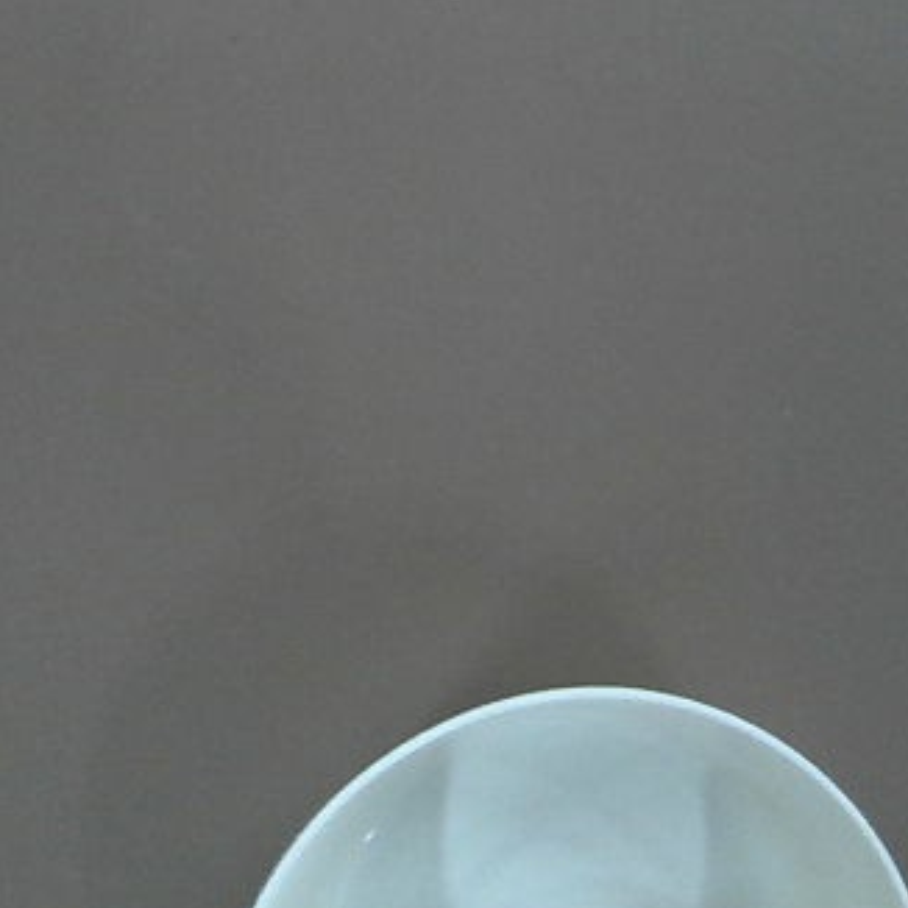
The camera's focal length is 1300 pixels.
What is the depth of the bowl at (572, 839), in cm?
22.2
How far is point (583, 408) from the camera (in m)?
0.27
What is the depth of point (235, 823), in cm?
25.0
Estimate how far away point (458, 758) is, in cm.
23.6
